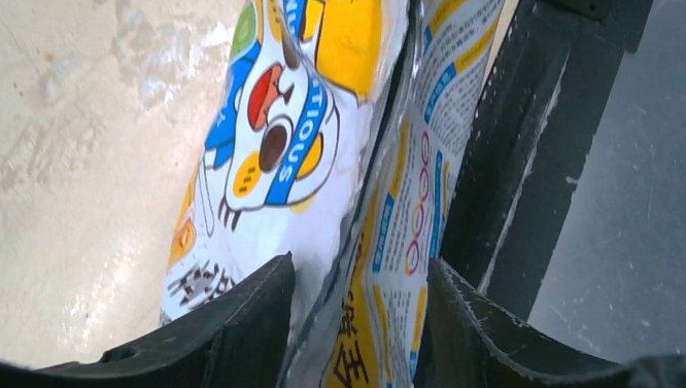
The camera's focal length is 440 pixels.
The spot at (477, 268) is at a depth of 14.9 inches.
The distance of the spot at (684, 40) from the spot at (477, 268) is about 12.5 inches.
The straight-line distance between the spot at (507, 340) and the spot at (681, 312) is 16.2 inches.
